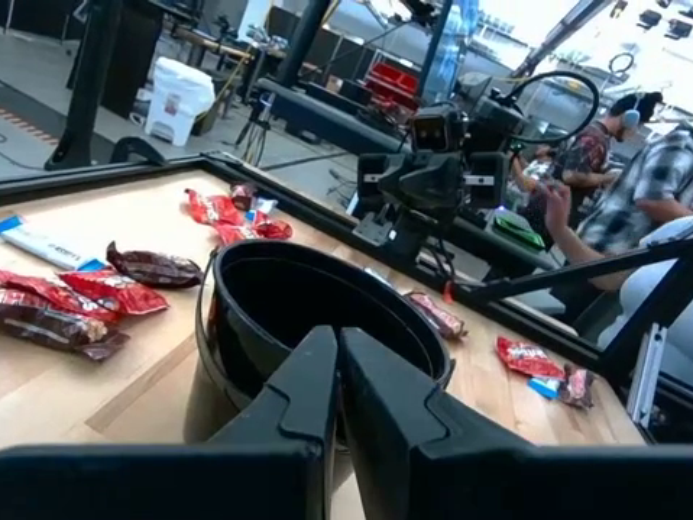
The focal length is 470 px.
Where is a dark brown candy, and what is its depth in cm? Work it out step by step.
Position in the image: (158, 270)
Edges: (108, 258), (201, 279)
Span in the image = sqrt((201 - 108)**2 + (279 - 258)**2) = 95 px
Physical span ~ 8.5 cm
Distance from the camera = focal length * physical span / span in the image = 470 * 8.5 / 95 = 42.1 cm
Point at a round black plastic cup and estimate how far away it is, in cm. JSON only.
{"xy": [290, 290], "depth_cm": 33.9}
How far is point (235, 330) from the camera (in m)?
0.22
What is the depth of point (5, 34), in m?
4.99
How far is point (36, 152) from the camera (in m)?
2.75
